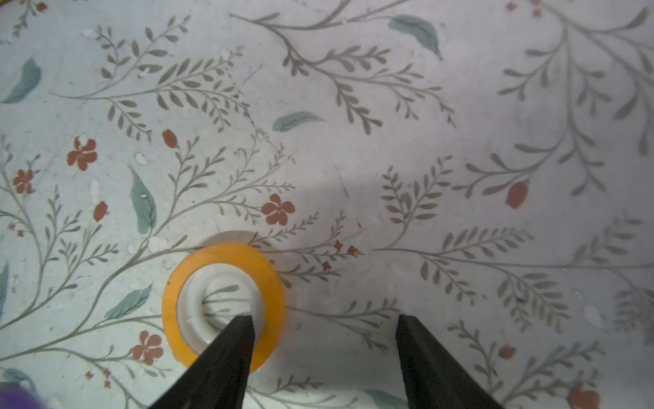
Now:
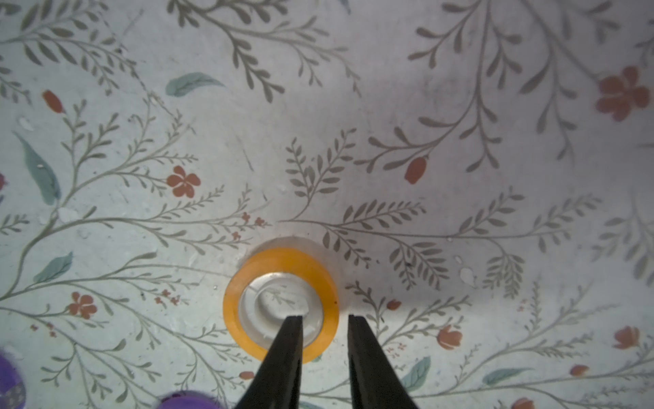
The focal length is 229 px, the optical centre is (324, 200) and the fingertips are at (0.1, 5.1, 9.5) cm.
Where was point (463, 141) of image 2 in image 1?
[563, 165]
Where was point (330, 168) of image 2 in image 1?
[427, 194]
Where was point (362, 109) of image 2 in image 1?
[457, 138]
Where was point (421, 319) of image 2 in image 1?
[543, 372]
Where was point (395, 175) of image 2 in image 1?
[496, 199]
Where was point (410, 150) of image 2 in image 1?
[509, 175]
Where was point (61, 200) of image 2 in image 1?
[155, 229]
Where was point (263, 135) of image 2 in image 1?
[360, 164]
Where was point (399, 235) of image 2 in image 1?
[506, 265]
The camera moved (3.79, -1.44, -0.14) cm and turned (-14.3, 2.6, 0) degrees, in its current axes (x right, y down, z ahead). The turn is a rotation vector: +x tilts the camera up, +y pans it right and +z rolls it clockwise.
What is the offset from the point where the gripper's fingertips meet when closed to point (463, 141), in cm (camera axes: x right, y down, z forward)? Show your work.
Match in image 1: (563, 165)
Lens distortion: small
With the camera's turn undone = (563, 165) rotated by (14.3, -2.6, 0) degrees = (558, 106)
Disparity in x = 558 - 463 = 95 px
Pixels from centre = 558 - 324 = 234 px
Depth = (focal length * move right - pixels from centre * move ahead) / disparity = (229 * 3.79 - 234 * (-0.14)) / 95 = (867.91 - (-32.76)) / 95 = 900.67 / 95 = 9.5 cm
Right of the camera = (x - centre x) * depth / focal length = (463 - 324) * 9.5 / 229 = 5.8 cm
Down from the camera = (y - centre y) * depth / focal length = (141 - 200) * 9.5 / 229 = -2.4 cm
From the fingertips = (right, down, depth) - fingertips = (5.8, -2.4, 9.5) - (0.1, 5.1, 9.5) = (5.7, -7.5, 0.0) cm
If I closed now, would that point be between the fingertips? no
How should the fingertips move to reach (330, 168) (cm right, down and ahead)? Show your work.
Match in image 1: (427, 194)
Lens distortion: small
With the camera's turn undone = (427, 194) rotated by (14.3, -2.6, 0) degrees = (418, 136)
Disparity in x = 418 - 330 = 88 px
Pixels from centre = 418 - 324 = 94 px
Depth = (focal length * move right - pixels from centre * move ahead) / disparity = (229 * 3.79 - 94 * (-0.14)) / 88 = (867.91 - (-13.16)) / 88 = 881.07 / 88 = 10.0 cm
Right of the camera = (x - centre x) * depth / focal length = (330 - 324) * 10.0 / 229 = 0.3 cm
Down from the camera = (y - centre y) * depth / focal length = (168 - 200) * 10.0 / 229 = -1.4 cm
From the fingertips = (right, down, depth) - fingertips = (0.3, -1.4, 10.0) - (0.1, 5.1, 9.5) = (0.2, -6.5, 0.5) cm
If I closed now, would that point be between the fingertips? no
